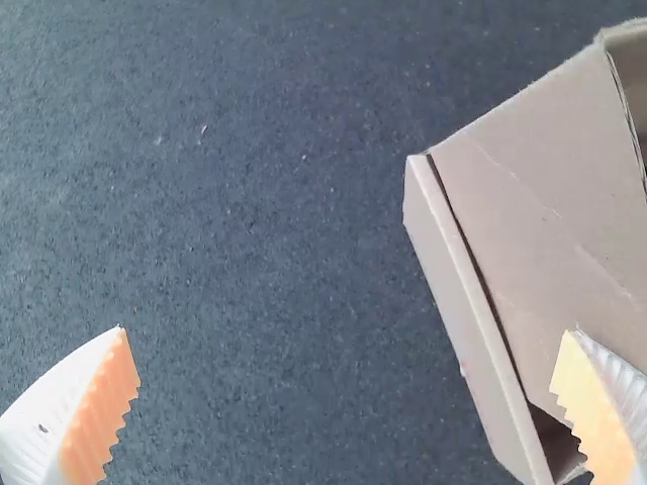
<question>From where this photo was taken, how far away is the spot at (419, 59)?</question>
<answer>28.3 centimetres.</answer>
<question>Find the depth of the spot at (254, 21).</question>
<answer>The spot at (254, 21) sits about 28.8 centimetres away.</answer>
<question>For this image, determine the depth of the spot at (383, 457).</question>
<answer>Looks like 26.2 centimetres.</answer>
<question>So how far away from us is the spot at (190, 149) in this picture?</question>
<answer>Around 27.9 centimetres.</answer>
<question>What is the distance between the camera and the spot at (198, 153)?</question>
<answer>It's 27.9 centimetres away.</answer>
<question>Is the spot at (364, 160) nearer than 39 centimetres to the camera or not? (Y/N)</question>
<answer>Y.</answer>
